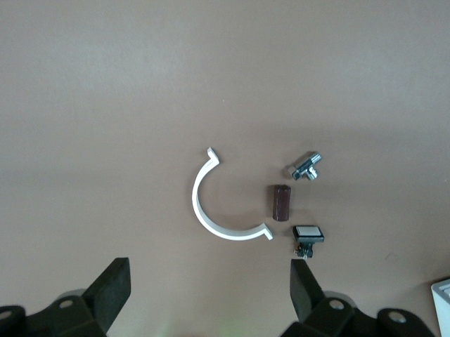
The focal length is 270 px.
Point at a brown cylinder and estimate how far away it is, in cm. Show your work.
Pixel: (282, 191)
Opposite edges: (281, 221), (282, 185)
Apparent size = √((282 - 281)² + (221 - 185)²) = 36 px
True size ≈ 6.6 cm
Depth = focal length × true size / apparent size = 270 × 6.6 / 36 = 49.5 cm
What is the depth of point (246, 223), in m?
0.515
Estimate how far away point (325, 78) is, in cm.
44.5
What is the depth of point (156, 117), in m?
0.460
